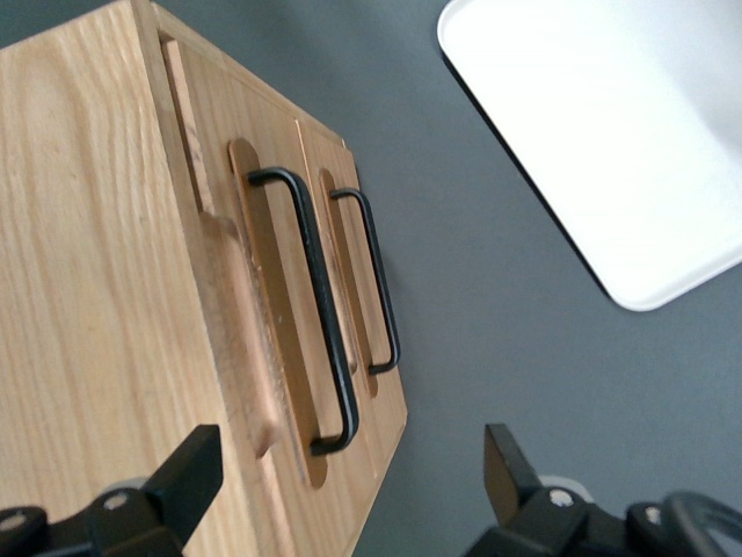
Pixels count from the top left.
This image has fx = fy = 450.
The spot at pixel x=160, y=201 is 33.4 cm above the table.
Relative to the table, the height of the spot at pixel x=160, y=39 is 31.5 cm.
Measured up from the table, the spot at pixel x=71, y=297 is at 33.0 cm.
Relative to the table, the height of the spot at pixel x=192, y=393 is 33.6 cm.
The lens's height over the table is 51.4 cm.
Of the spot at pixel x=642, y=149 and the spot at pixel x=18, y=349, the spot at pixel x=642, y=149 is lower.
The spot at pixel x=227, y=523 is 34.2 cm above the table.
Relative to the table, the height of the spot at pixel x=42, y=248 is 32.9 cm.
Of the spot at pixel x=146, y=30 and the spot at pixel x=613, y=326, the spot at pixel x=613, y=326 is lower.
